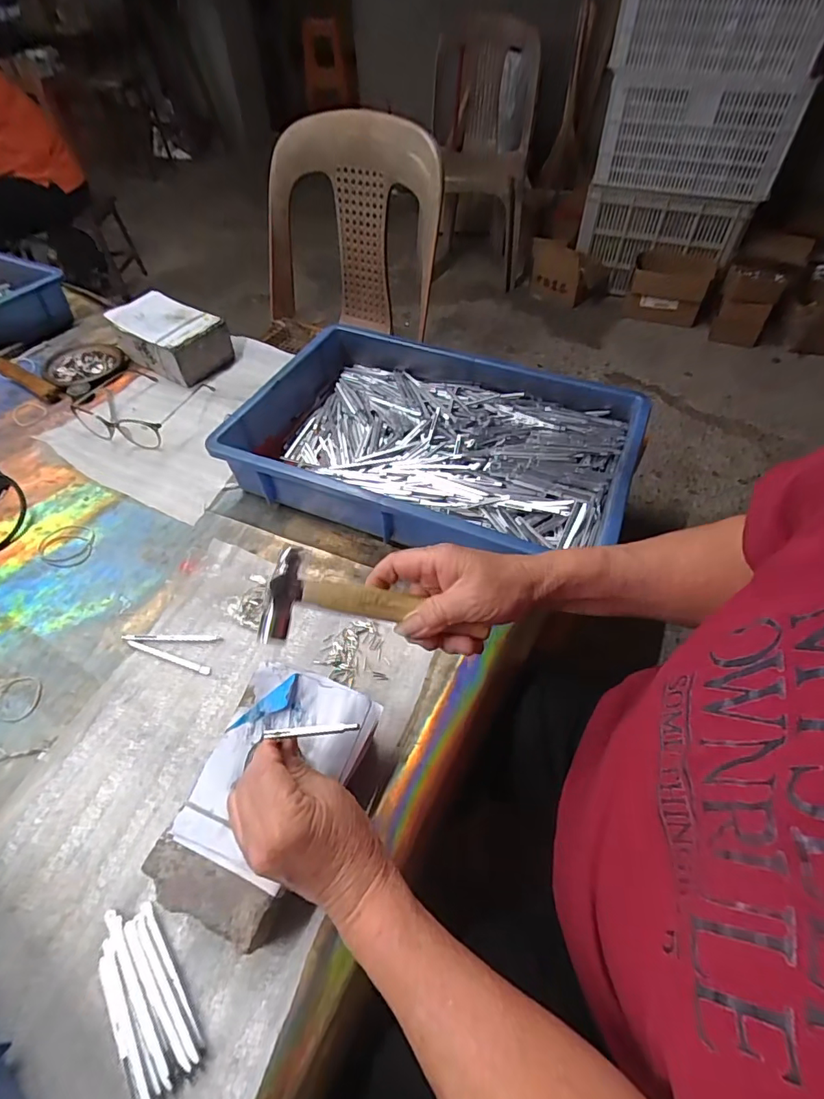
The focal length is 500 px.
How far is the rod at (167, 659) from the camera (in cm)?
46.5
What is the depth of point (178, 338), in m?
0.727
